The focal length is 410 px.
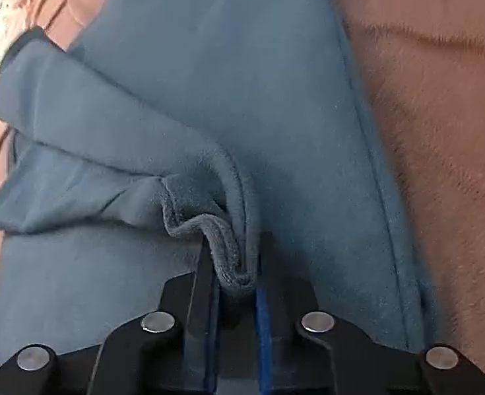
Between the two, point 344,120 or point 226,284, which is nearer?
point 226,284

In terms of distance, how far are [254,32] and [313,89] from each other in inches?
2.16

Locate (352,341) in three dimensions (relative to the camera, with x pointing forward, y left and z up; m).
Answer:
(0.079, -0.022, -0.030)

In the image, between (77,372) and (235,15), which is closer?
(77,372)

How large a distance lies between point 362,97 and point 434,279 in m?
0.08

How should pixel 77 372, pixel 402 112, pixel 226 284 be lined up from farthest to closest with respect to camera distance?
pixel 402 112
pixel 226 284
pixel 77 372

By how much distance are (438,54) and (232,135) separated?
0.10 metres

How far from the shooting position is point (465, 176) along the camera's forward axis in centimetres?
13.6

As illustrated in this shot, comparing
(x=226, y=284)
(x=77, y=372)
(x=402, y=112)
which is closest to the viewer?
(x=77, y=372)

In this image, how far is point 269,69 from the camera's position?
7.35 inches

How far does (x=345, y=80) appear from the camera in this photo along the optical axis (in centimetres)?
16.4

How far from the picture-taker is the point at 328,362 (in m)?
0.07

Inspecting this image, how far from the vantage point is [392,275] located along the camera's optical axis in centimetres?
13.1

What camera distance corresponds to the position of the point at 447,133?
0.14 m

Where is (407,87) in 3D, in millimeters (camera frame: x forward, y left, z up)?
(162, -70, 45)

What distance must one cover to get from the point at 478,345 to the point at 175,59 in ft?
0.68

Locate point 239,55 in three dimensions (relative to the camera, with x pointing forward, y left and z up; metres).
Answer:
(0.201, 0.002, 0.071)

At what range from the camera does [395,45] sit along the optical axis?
171mm

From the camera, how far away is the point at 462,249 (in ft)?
0.42

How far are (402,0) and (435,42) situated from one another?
0.03m

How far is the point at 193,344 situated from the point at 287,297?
0.082ft

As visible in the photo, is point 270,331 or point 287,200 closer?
point 270,331

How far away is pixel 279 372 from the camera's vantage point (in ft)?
0.25
